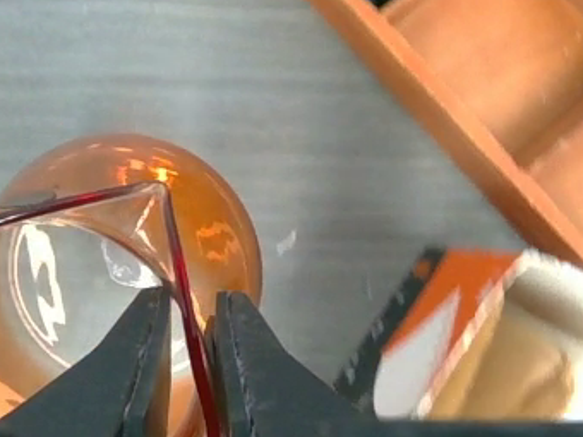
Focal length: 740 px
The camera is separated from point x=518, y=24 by 35 centimetres.
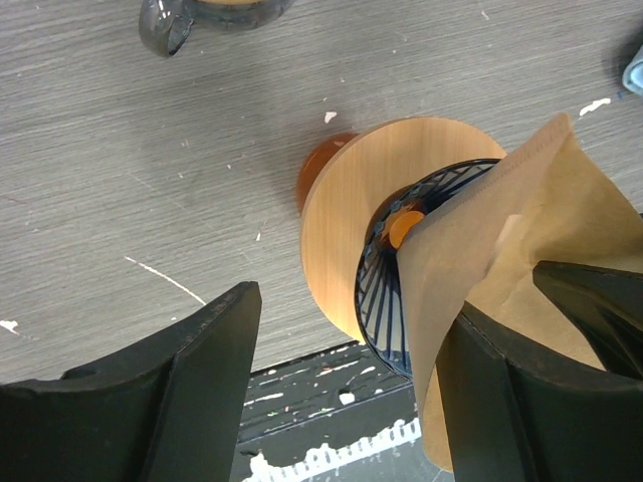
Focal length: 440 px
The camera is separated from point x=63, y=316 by 33 centimetres.
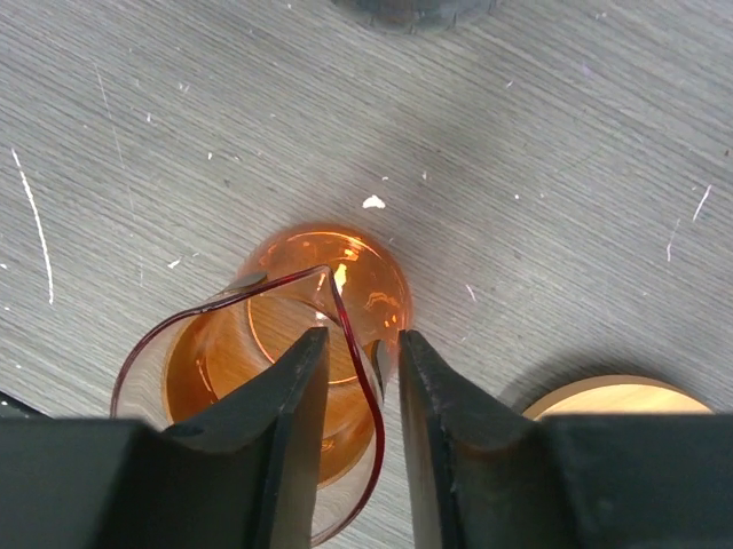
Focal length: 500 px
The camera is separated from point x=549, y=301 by 24 centimetres.
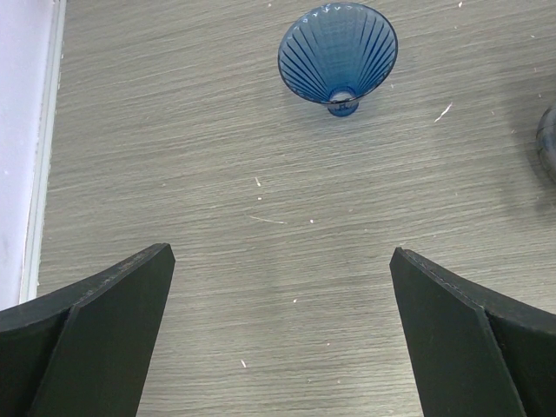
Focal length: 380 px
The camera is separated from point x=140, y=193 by 39 centimetres.
